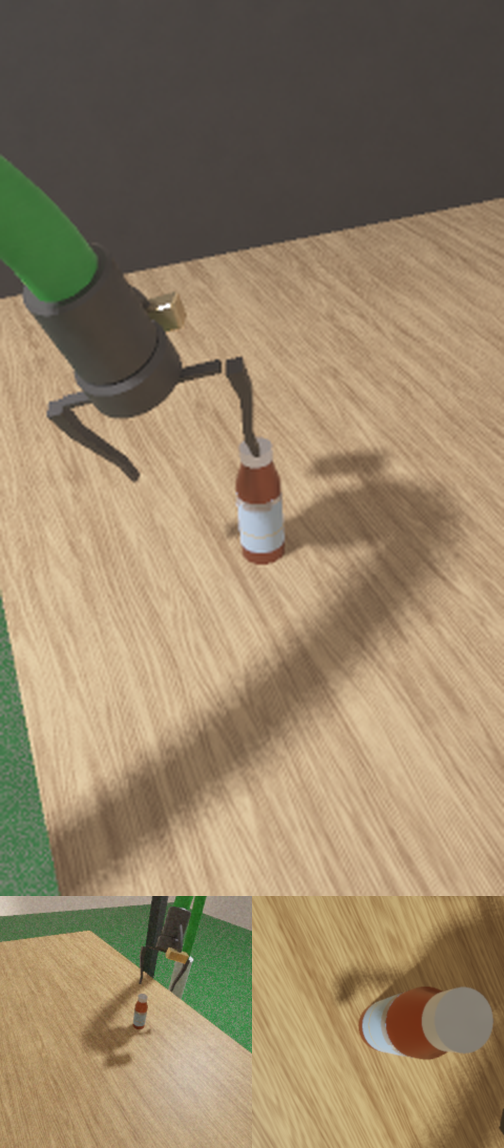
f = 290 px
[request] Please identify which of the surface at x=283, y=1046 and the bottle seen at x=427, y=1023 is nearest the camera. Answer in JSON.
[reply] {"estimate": "bottle seen at x=427, y=1023"}
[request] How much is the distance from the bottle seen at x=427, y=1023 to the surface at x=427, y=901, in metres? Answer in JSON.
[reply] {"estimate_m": 0.172}
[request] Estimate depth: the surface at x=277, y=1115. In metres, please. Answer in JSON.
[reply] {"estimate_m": 0.225}
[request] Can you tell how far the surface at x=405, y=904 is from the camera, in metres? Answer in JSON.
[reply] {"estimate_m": 0.262}
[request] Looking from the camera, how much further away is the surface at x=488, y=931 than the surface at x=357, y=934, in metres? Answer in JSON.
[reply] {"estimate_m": 0.037}
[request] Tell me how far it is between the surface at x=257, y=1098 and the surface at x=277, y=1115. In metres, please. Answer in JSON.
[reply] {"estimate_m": 0.020}
